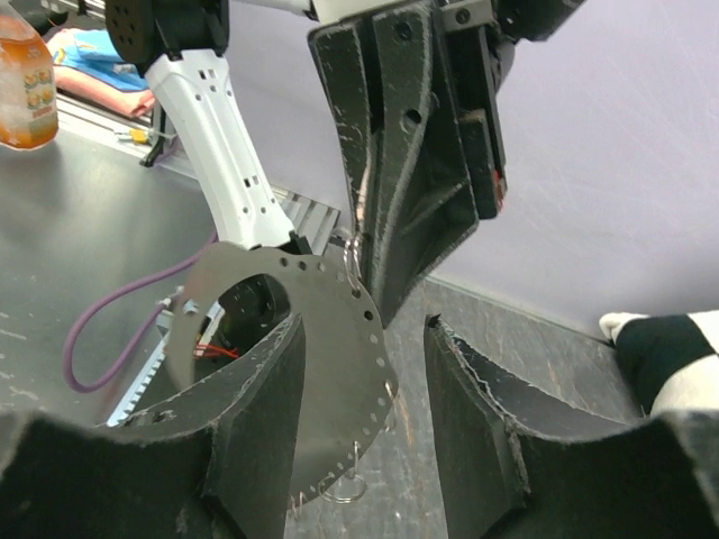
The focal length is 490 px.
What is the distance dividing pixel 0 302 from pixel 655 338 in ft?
2.612

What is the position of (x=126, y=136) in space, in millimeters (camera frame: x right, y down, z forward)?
(-365, -209, 766)

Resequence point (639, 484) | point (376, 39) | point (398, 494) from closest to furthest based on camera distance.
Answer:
1. point (639, 484)
2. point (376, 39)
3. point (398, 494)

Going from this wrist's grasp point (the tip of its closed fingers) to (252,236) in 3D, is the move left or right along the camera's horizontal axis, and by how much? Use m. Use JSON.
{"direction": "left", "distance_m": 0.101}

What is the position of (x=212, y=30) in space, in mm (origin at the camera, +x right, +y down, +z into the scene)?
(-133, -217, 442)

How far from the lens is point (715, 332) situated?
601 millimetres

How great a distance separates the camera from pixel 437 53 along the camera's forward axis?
189 millimetres

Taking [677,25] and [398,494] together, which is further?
[677,25]

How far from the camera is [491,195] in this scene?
8.83 inches

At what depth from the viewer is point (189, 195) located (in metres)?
0.716

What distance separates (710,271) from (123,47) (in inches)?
33.66

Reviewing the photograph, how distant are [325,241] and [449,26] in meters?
0.560

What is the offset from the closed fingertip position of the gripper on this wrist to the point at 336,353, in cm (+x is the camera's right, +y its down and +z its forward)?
(-1.0, 1.5, 4.0)

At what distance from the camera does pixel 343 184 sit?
0.783 metres

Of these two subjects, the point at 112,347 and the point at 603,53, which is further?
the point at 603,53

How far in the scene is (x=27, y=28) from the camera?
601 mm

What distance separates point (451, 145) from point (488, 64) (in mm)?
37

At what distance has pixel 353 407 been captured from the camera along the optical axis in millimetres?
188

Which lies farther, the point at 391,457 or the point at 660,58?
the point at 660,58

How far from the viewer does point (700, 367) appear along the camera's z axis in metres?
0.570

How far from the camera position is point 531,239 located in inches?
30.68

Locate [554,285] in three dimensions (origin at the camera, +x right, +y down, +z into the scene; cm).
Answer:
(33.6, 2.8, 82.8)

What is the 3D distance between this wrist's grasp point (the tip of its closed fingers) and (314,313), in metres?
0.048

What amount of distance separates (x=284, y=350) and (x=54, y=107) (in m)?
0.727

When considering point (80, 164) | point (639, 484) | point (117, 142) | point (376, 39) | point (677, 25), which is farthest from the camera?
point (117, 142)

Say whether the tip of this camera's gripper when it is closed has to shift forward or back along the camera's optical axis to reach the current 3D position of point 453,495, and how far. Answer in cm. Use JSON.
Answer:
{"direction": "back", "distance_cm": 5.5}

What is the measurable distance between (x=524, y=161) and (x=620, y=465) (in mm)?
718
